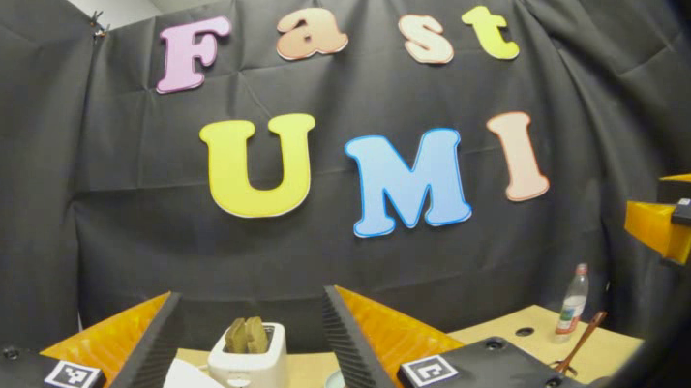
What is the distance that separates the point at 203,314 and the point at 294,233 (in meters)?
0.39

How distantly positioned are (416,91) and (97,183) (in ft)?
3.75

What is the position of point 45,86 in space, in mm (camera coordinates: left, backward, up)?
(1047, -644, 425)

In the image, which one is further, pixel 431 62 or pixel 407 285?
pixel 431 62

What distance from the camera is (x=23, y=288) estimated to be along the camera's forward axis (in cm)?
51.5

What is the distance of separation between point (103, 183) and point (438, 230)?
1.10 meters

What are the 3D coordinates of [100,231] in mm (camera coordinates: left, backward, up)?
(808, -801, -178)

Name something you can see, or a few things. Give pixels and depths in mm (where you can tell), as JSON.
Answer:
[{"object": "bottle", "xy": [572, 302]}, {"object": "white toaster", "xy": [251, 377], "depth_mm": 463}]

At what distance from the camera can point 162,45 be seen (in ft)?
3.04

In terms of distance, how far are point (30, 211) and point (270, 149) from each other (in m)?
0.84

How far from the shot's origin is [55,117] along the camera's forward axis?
0.72 metres

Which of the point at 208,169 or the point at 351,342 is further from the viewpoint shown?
the point at 208,169

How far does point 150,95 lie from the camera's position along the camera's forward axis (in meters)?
0.89

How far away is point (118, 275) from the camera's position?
2.566 feet

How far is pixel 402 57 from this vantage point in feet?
3.01

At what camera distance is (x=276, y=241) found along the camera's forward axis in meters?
0.83

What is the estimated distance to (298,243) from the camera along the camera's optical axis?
2.735 ft

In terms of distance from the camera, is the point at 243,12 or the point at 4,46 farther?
the point at 243,12
